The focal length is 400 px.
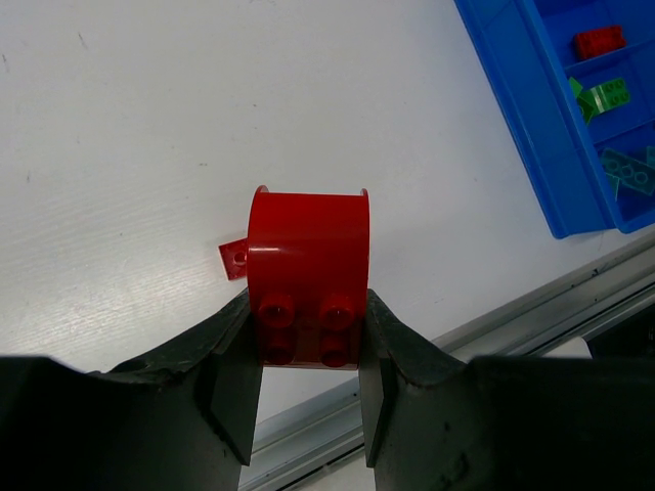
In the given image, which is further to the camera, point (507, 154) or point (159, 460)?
point (507, 154)

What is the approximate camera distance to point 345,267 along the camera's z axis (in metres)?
0.106

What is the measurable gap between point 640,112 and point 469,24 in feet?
0.800

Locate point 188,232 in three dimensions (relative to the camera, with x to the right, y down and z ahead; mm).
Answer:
(-124, -15, 360)

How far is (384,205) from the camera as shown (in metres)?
0.407

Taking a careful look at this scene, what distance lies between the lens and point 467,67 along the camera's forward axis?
449 mm

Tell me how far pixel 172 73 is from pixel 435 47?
0.919 ft

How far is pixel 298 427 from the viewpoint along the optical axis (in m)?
0.369

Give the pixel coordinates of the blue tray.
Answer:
(521, 92)

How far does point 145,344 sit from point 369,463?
0.290m

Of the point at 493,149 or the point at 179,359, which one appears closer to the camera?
the point at 179,359

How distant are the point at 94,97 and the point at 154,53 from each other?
68mm

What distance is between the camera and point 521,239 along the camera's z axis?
0.441 m

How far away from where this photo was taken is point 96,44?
35.9cm

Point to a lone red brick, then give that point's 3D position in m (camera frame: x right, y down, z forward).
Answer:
(599, 41), at (0.317, -0.243, 0.464)

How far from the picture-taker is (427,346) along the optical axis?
8.8cm

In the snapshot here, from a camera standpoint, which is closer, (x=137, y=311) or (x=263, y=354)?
(x=263, y=354)

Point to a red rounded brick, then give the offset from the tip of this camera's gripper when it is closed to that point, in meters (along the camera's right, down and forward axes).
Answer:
[307,256], offset (0.001, -0.015, -0.044)

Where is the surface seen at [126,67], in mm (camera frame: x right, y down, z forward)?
(-183, -166, 363)

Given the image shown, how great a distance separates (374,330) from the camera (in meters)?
0.100
